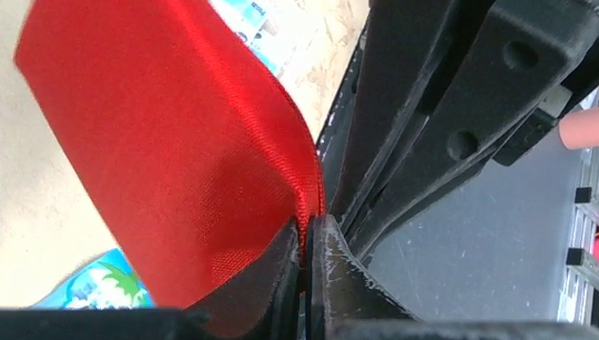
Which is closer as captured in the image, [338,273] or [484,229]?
[338,273]

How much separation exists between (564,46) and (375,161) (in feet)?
0.213

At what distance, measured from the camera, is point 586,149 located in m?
0.832

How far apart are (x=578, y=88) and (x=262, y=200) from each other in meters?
0.102

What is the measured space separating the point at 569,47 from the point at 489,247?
610 millimetres

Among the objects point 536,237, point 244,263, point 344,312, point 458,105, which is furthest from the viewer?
point 536,237

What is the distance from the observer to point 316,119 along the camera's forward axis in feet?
1.692

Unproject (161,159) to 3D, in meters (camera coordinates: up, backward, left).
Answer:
(0.004, -0.179, 0.050)

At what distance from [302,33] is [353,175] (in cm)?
39.2

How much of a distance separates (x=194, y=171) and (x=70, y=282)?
0.820 ft

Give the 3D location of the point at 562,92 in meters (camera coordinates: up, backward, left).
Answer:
(0.024, -0.139, -0.081)

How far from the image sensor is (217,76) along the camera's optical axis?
0.146 metres

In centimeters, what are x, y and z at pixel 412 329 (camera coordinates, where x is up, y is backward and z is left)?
(-1.2, -3.5, -0.8)

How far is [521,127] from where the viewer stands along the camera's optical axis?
0.151 metres

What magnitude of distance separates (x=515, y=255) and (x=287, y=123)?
2.095 feet

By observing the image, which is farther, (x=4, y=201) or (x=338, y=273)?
(x=4, y=201)

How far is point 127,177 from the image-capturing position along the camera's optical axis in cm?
19.9

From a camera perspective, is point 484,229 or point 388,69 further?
point 484,229

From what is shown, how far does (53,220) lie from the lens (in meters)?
0.369

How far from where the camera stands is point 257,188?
0.488ft

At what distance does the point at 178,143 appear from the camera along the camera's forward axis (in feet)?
0.555

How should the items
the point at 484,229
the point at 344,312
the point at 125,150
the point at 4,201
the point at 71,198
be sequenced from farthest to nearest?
1. the point at 484,229
2. the point at 71,198
3. the point at 4,201
4. the point at 125,150
5. the point at 344,312

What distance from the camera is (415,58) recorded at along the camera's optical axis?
12.0 centimetres
